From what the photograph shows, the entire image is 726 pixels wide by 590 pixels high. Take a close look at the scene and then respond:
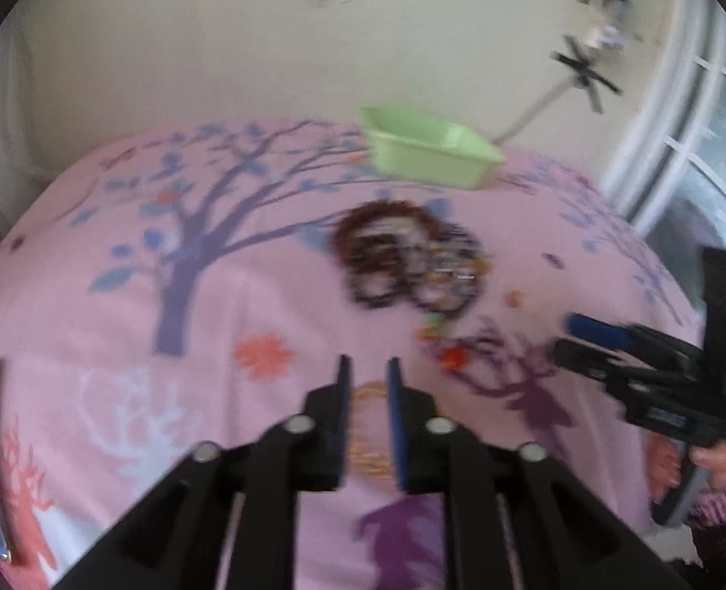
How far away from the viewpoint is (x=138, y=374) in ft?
0.45

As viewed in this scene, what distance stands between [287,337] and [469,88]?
487mm

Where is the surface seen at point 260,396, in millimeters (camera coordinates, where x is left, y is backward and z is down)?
(55, -148, 53)

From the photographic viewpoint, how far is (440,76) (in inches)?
15.00

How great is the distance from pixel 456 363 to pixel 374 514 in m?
0.10

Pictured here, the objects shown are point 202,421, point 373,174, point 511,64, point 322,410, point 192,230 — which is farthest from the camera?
point 511,64

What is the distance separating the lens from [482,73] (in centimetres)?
37.8

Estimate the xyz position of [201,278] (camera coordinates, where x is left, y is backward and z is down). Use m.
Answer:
(0.112, -0.190, -0.011)

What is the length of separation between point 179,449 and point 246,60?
0.46 metres

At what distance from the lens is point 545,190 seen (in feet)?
1.42

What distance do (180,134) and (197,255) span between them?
1.009 feet

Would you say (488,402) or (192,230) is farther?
(192,230)

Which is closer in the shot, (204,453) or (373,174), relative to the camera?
(204,453)

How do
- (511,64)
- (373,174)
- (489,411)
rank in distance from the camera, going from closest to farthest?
(489,411) → (373,174) → (511,64)

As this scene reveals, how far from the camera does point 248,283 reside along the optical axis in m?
0.20

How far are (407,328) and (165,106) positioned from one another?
1.559 ft

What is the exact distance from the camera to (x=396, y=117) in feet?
1.33

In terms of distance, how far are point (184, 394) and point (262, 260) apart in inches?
4.33

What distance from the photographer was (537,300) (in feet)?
0.77

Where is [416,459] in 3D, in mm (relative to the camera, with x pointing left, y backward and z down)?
(-13, -67, 41)

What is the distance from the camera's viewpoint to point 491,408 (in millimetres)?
165

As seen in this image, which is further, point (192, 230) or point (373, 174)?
point (373, 174)

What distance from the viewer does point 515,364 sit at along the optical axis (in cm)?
18.8
